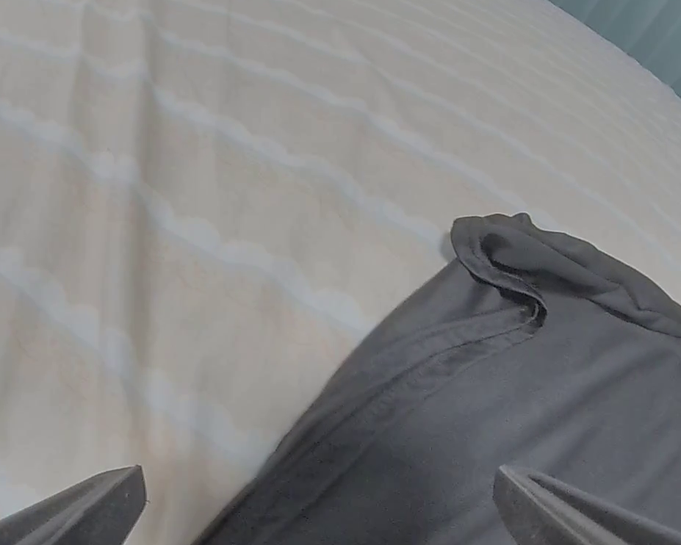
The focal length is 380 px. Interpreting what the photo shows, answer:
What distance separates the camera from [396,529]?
138 millimetres

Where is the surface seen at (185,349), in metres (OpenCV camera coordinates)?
(-0.067, 0.033, 0.155)

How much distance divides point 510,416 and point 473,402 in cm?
2.4

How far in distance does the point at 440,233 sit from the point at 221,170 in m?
0.14

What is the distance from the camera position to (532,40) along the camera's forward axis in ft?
1.76

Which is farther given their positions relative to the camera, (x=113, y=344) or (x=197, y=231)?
(x=197, y=231)

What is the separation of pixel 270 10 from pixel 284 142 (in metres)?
0.21

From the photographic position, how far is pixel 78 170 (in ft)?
0.60

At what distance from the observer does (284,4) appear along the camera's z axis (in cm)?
35.2

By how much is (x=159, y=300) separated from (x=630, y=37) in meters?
1.64

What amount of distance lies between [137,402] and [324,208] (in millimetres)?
140

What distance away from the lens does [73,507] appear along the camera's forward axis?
61mm

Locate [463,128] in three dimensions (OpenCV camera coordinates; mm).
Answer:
(104, -122, 307)

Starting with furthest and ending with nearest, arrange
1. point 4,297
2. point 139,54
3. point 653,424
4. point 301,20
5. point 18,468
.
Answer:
point 301,20 → point 139,54 → point 653,424 → point 4,297 → point 18,468

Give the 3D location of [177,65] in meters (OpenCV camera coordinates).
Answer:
(-0.120, -0.157, 0.252)

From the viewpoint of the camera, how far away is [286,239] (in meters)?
0.20

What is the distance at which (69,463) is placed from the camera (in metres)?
0.12

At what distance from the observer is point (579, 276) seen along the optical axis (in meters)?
0.23

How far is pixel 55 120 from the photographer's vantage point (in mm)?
196

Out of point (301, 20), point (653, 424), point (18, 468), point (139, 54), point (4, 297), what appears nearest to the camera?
point (18, 468)

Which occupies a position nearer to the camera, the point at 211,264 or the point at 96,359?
the point at 96,359

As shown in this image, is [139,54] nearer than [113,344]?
No

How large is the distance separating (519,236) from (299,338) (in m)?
0.13
